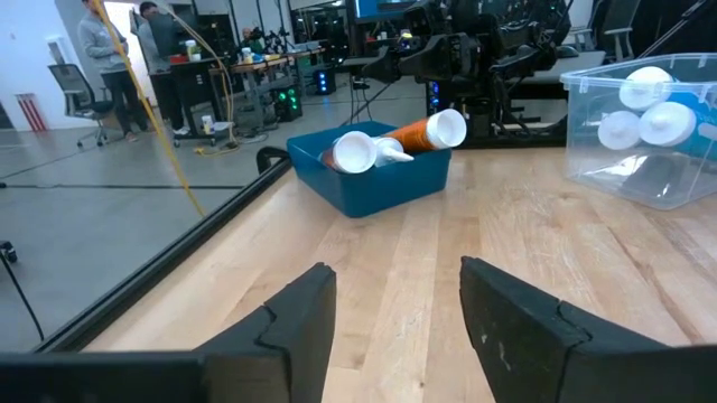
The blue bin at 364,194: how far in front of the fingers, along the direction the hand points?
36.5 centimeters
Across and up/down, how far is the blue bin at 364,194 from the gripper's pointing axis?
left: 0.8 centimeters and down: 9.6 centimeters
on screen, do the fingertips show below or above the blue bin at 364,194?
below
